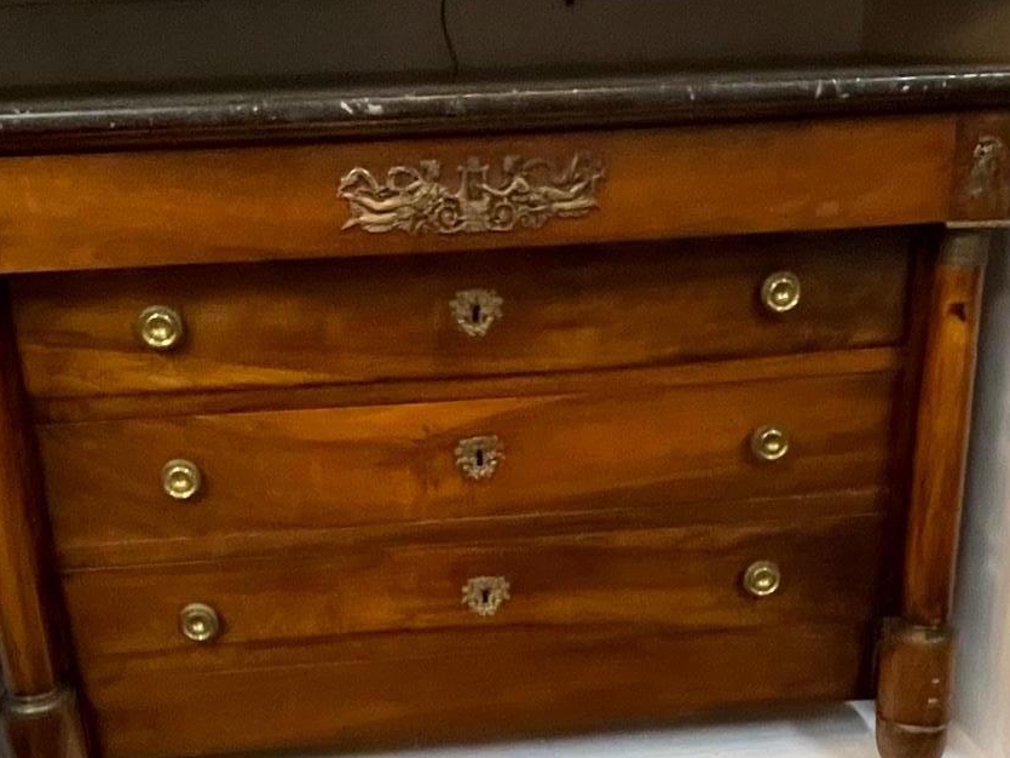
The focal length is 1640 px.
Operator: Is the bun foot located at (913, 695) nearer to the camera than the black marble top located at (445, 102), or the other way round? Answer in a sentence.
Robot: In the depth comparison of the black marble top located at (445, 102) and the bun foot located at (913, 695), the closer one is the black marble top.
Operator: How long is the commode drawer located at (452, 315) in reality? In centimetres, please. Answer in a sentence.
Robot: In real life, the commode drawer located at (452, 315) is about 94.6 cm long.
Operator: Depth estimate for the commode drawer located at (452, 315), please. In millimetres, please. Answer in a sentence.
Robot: From the viewpoint of this photo, the commode drawer located at (452, 315) is 1750 mm away.
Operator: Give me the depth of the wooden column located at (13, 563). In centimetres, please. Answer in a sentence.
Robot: Measured from the camera, the wooden column located at (13, 563) is 173.8 cm away.
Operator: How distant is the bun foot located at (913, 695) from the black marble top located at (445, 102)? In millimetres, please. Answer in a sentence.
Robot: The estimated distance from the bun foot located at (913, 695) to the black marble top located at (445, 102) is 854 mm.
